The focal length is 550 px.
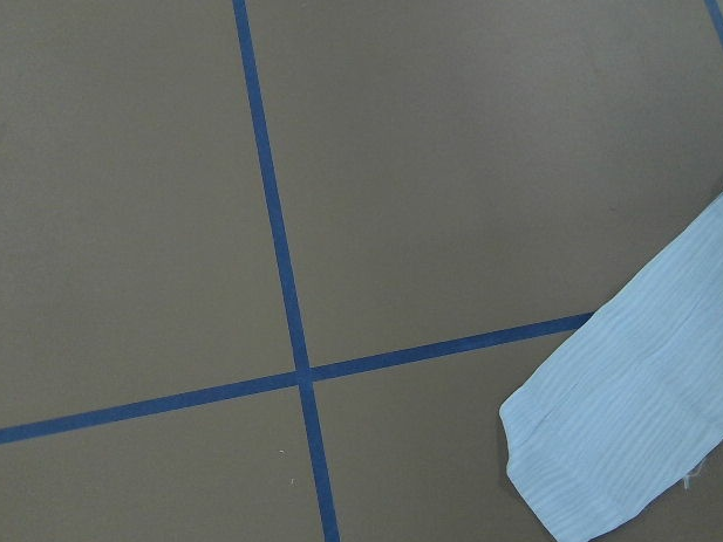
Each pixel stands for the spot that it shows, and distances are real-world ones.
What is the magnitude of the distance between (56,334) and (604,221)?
0.410m

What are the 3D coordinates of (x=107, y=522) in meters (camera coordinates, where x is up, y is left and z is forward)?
(-0.166, 0.167, 0.357)

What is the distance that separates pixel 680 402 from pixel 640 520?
88mm

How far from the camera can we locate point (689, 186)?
16.90 inches

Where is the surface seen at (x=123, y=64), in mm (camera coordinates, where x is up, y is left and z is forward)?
(161, 186, 428)

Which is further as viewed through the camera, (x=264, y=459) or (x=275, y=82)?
(x=275, y=82)

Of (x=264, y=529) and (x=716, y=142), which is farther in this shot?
(x=716, y=142)

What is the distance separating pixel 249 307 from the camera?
0.392 metres

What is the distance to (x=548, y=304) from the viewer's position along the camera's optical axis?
0.403 meters

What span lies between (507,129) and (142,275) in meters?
0.300

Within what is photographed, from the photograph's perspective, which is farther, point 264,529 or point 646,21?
point 646,21

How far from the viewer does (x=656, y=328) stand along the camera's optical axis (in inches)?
15.79

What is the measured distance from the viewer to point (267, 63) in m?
0.434

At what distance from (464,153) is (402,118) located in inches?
2.21

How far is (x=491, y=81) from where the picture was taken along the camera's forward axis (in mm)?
440

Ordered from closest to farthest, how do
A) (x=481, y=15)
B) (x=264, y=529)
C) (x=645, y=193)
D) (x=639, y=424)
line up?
(x=264, y=529), (x=639, y=424), (x=645, y=193), (x=481, y=15)

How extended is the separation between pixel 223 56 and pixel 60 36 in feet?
0.423

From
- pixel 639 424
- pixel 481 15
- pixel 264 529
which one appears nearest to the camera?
pixel 264 529

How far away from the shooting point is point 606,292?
1.337ft

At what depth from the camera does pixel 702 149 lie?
0.437 meters

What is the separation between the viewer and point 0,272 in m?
0.388

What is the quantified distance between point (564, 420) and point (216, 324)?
25.5 cm

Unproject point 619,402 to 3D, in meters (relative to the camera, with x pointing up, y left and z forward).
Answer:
(-0.094, -0.184, 0.388)
